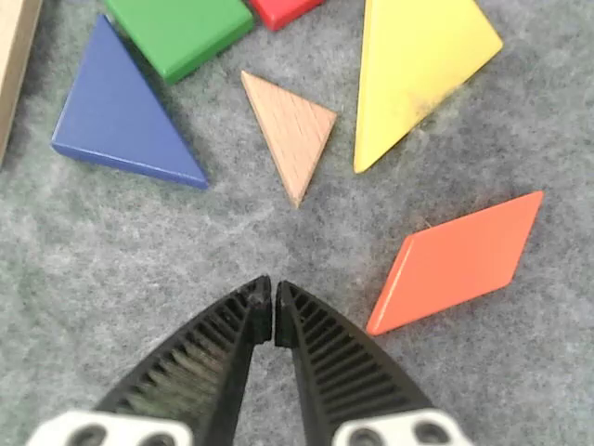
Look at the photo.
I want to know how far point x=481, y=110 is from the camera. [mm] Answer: 146
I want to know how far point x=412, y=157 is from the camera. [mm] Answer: 143
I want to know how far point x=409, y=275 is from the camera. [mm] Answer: 129
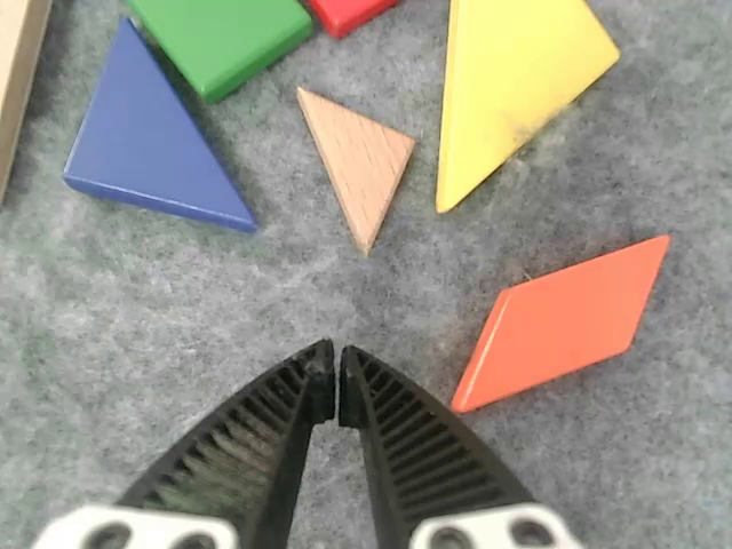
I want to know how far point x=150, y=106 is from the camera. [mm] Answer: 128
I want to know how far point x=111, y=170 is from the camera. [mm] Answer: 125
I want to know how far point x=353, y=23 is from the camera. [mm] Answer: 141
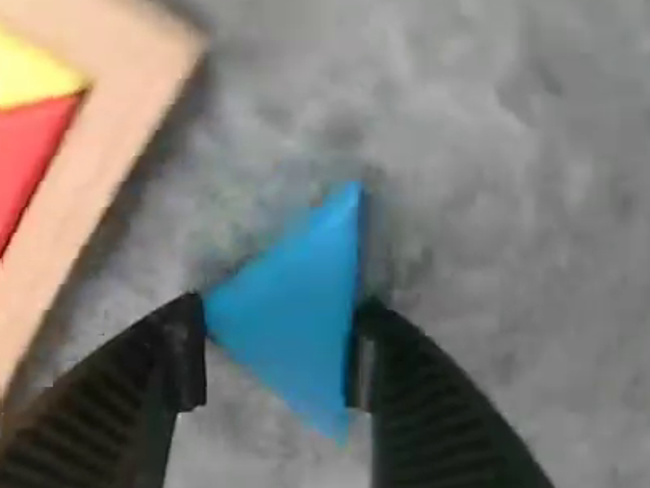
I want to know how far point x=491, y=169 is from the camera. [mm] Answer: 107
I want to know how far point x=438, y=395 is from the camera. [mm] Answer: 102
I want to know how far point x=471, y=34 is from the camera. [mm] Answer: 97
